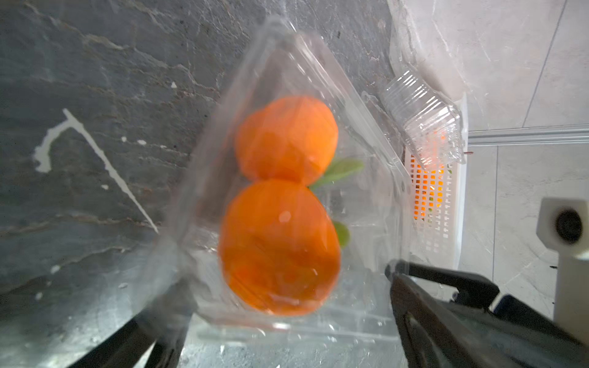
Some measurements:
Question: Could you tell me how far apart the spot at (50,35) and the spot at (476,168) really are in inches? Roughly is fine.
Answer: About 35 in apart.

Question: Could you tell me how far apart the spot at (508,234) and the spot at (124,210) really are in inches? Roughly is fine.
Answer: About 33 in apart.

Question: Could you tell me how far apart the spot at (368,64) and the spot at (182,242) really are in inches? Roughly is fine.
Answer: About 13 in apart.

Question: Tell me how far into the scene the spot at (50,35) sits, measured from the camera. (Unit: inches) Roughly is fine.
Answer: Depth: 3 in.

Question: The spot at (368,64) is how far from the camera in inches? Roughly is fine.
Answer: 12 in or so.

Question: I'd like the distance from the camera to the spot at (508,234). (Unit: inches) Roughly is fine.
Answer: Estimated at 22 in.

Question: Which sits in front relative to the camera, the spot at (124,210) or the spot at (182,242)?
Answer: The spot at (124,210) is closest.

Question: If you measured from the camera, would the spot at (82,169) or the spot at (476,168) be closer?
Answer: Going with the spot at (82,169).

